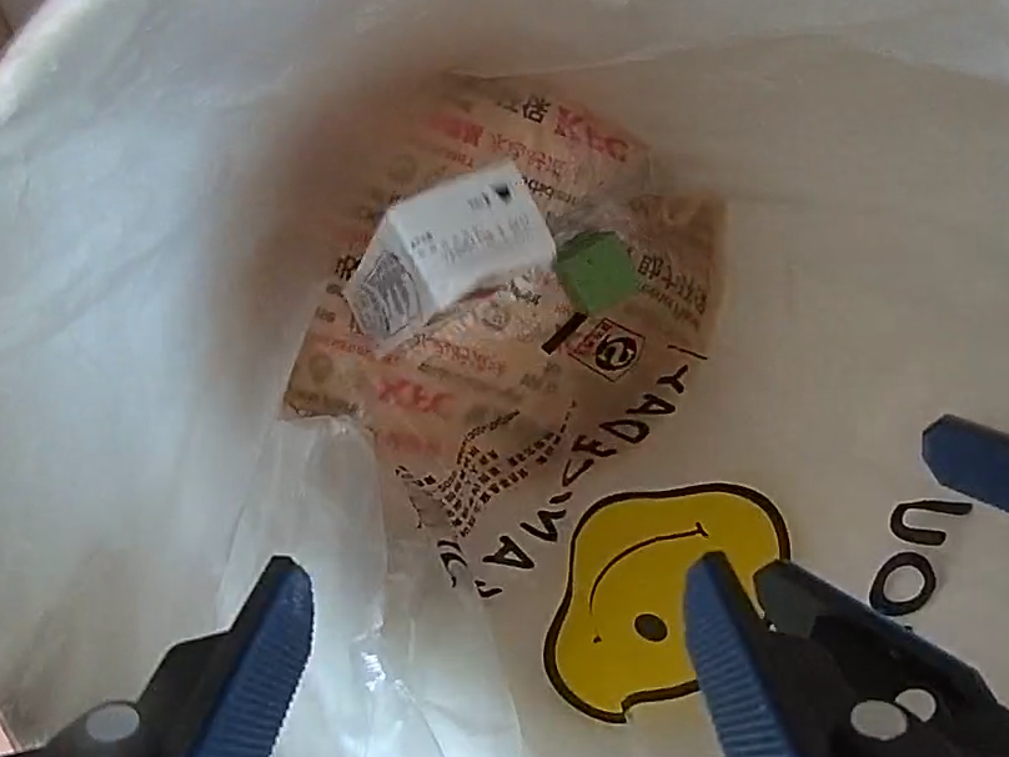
- Is the width of the little green block above 85mm? True or false?
- false
- In terms of depth, which comes first from the camera: the printed brown paper wrapper or the white waste bin?
- the white waste bin
